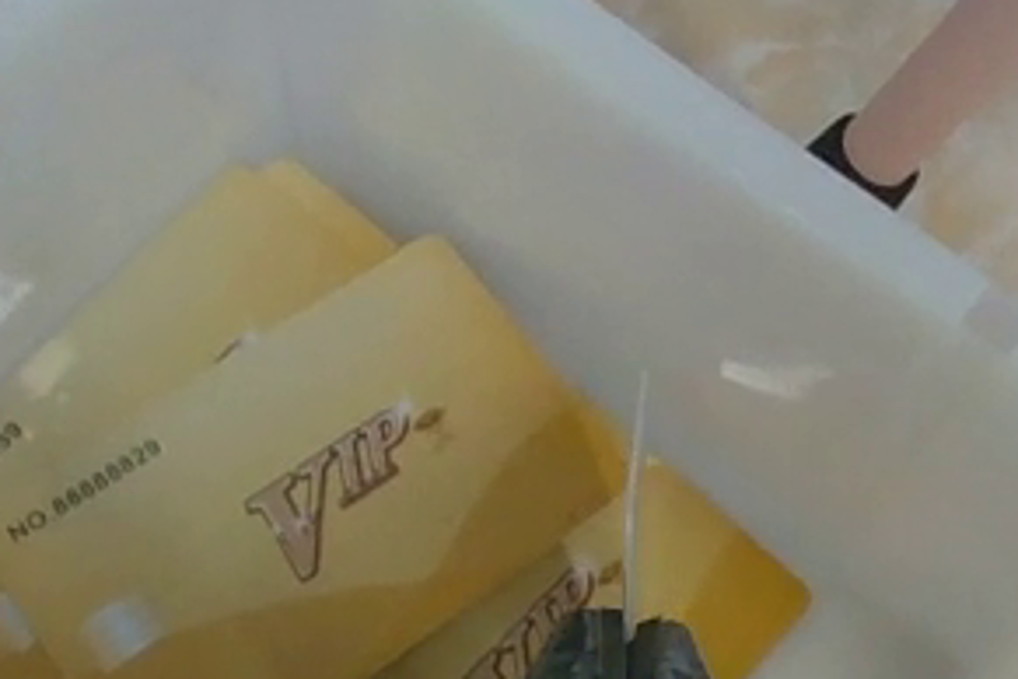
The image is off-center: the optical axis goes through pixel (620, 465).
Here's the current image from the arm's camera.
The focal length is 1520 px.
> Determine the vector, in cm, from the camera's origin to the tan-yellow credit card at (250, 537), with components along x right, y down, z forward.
(-5.4, 1.0, 22.3)
